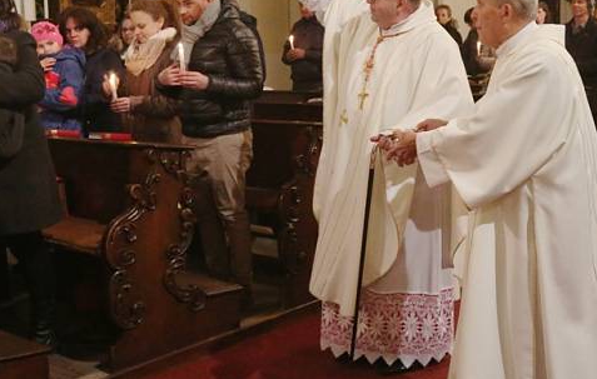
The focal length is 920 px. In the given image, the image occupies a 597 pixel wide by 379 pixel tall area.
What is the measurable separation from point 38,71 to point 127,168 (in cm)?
70

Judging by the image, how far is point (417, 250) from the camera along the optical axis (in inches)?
155

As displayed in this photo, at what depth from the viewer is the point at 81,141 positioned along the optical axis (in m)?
4.57

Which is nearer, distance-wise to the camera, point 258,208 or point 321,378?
point 321,378

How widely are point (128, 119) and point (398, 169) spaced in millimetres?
2236

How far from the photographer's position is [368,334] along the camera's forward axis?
409cm

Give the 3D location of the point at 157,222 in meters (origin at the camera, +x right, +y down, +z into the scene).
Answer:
(-0.65, 0.15, 4.21)

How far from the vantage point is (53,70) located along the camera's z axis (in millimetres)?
5104

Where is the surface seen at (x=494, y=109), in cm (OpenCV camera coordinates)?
(64, -26, 295)

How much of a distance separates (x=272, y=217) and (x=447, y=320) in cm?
168

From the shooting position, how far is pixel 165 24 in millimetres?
5259

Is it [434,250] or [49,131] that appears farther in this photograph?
[49,131]

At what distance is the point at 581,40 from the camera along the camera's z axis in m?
7.94

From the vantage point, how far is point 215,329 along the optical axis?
453 cm

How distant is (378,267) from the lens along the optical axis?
3.90 metres

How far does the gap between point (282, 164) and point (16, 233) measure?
1972 millimetres

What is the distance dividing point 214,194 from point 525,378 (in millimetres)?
2194

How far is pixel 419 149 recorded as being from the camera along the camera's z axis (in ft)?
10.4

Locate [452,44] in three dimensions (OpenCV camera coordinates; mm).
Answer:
(663, -625, 3918)

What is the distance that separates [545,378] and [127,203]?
7.47ft

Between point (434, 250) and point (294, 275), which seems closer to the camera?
point (434, 250)
